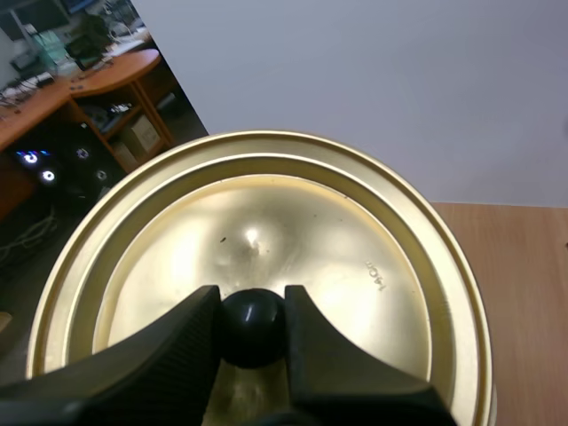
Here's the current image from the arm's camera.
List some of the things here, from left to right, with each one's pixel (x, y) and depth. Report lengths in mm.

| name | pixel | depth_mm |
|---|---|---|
| black computer tower | [69, 161] | 1918 |
| wooden desk | [125, 71] | 1824 |
| cardboard box | [140, 137] | 2282 |
| wooden desk | [517, 256] | 454 |

